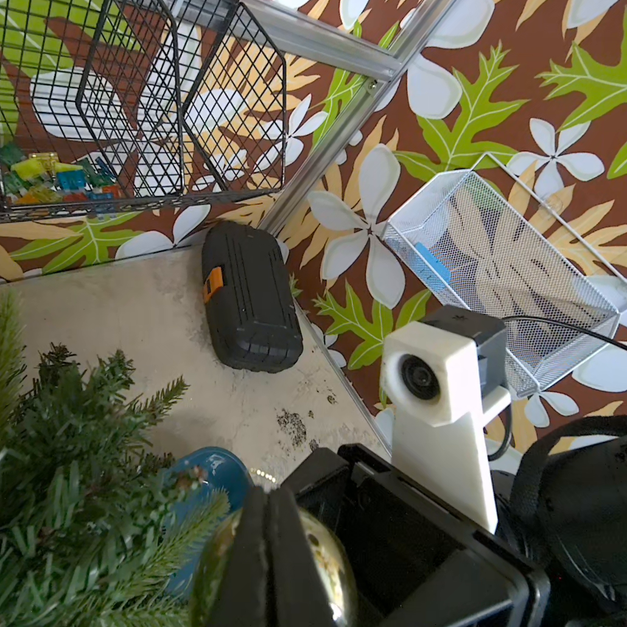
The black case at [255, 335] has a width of 5.8 inches.
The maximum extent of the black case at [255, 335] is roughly 9.9 inches.
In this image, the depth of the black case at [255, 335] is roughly 23.9 inches.
